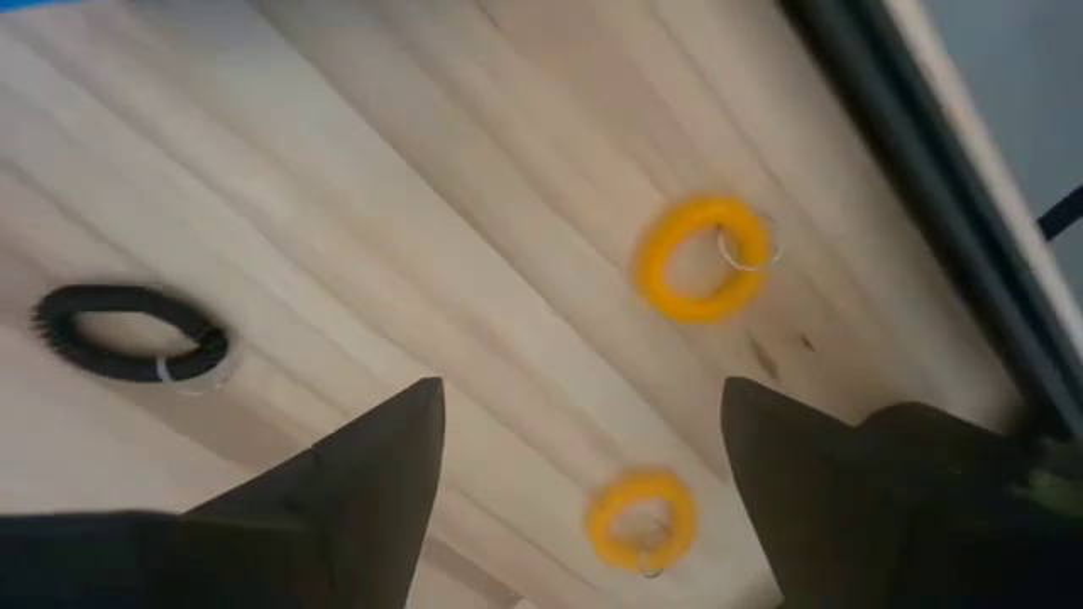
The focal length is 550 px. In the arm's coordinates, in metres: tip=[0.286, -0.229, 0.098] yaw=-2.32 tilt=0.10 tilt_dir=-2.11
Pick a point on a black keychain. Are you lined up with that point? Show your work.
Black keychain: pixel (131, 330)
Going straight down, the gripper lands at: (535, 262)
Gap right in the image ≈ -0.149 m
Gap up in the image ≈ -0.021 m
Image right, in the arm's axes = (cos(yaw), sin(yaw)) = (cos(-2.32), sin(-2.32)) = (-0.681, -0.732)
Image up, in the arm's axes = (-sin(yaw), cos(yaw)) = (0.732, -0.681)
Move = gap right × image right + gap up × image up = -0.149 × (-0.681, -0.732) + (-0.021) × (0.732, -0.681) = (0.086, 0.123) m
New position = tip + move = (0.286, -0.229) + (0.086, 0.123) = (0.372, -0.106) m
Distance to move = √(0.086² + 0.123²) = 0.150 m
Lined up (within 0.02 m)? 0.150 ≥ 0.02, so no
